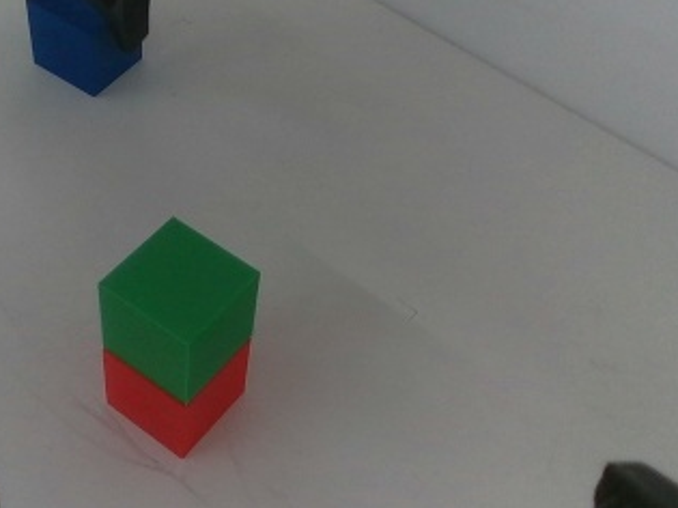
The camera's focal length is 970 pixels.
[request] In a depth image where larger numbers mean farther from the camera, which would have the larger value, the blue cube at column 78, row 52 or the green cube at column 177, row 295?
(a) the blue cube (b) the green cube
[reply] (a)
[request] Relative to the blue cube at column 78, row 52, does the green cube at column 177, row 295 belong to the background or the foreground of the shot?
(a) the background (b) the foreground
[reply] (b)
